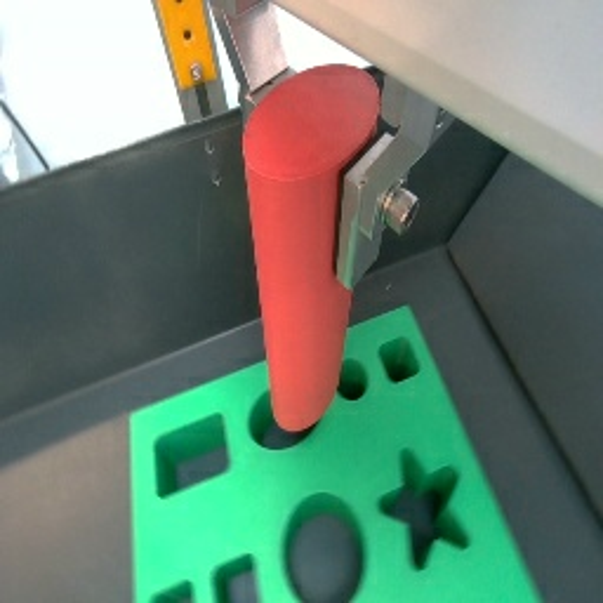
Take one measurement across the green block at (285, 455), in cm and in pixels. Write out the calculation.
Actual size: about 24.1 cm
Edge pixels: (133, 455), (474, 455)
Apparent size = 474 - 133 = 341 px
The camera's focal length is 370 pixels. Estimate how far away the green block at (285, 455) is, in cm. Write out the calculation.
Distance from the camera = focal length * actual size / apparent size = 370 * 24.1 / 341 = 26.1 cm
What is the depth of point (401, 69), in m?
0.079
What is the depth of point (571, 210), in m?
0.298
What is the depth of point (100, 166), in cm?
26.4
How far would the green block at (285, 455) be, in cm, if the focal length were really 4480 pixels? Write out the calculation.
Distance from the camera = focal length * actual size / apparent size = 4480 * 24.1 / 341 = 316.6 cm
